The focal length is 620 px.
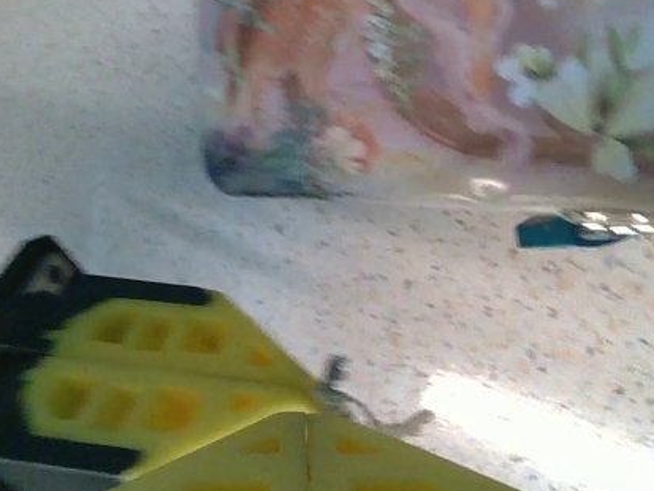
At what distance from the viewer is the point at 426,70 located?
0.487 feet

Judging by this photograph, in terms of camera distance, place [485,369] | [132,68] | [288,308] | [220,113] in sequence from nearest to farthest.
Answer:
[220,113] → [485,369] → [288,308] → [132,68]

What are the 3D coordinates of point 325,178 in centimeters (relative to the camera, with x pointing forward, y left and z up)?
(17.1, 0.1, 1.9)

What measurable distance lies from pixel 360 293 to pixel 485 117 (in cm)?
14.4

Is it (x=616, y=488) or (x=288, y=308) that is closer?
(x=616, y=488)

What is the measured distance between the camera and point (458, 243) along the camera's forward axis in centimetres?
24.3

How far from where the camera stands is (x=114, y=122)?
1.222ft

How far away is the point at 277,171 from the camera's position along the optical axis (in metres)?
0.181

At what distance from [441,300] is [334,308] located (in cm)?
5.4

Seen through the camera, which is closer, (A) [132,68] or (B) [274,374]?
(B) [274,374]

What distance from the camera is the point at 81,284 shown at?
0.526 feet

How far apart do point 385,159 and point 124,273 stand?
27.0cm

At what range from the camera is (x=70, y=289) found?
0.159 metres

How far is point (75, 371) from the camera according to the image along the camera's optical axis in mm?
136

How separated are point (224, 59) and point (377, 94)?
0.057 meters

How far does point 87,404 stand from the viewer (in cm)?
13.1

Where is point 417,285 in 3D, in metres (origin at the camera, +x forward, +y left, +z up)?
(0.257, -0.037, -0.016)
